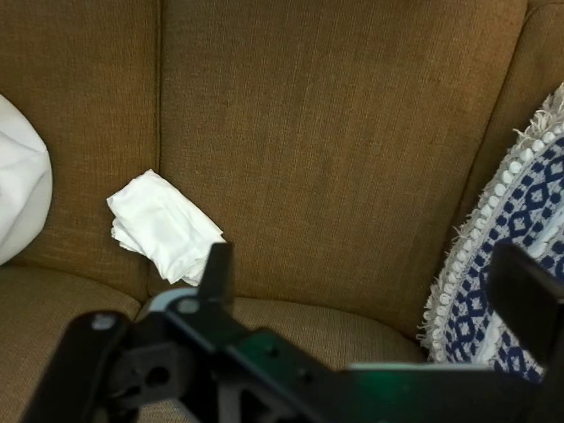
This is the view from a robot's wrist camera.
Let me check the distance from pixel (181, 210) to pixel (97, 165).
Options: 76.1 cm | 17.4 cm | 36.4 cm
17.4 cm
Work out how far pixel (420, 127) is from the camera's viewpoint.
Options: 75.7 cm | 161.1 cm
75.7 cm
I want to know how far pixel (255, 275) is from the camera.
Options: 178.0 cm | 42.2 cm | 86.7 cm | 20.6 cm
86.7 cm
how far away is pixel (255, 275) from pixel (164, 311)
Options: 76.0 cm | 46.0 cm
76.0 cm
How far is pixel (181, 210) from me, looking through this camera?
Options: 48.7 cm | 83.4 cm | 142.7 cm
83.4 cm
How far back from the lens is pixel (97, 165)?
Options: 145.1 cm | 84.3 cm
84.3 cm
